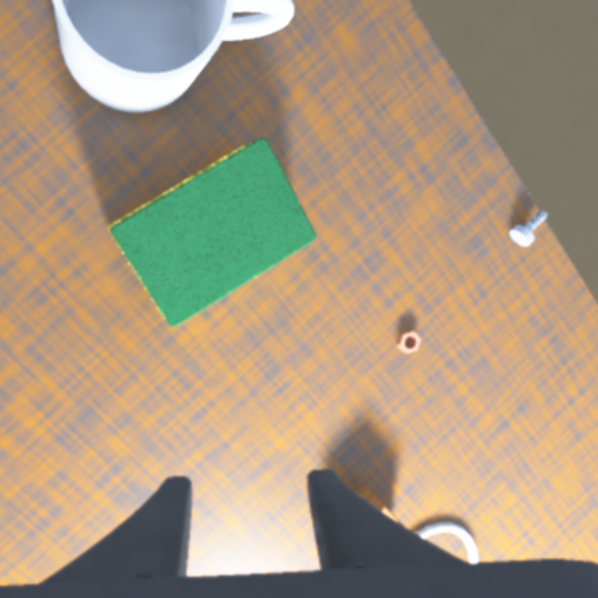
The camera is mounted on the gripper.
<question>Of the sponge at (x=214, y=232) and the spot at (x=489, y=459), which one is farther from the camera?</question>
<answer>The spot at (x=489, y=459) is deeper.</answer>
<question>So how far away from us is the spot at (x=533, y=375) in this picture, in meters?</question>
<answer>About 0.453 m from the camera.</answer>
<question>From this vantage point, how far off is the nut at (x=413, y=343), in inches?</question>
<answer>About 16.4 in.</answer>
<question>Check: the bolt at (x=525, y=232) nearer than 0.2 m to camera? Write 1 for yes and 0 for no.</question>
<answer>0</answer>
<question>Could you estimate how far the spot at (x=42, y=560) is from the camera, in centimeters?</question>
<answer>It's about 35.8 cm away.</answer>
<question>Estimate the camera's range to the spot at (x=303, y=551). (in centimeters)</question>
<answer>Approximately 41.4 cm.</answer>
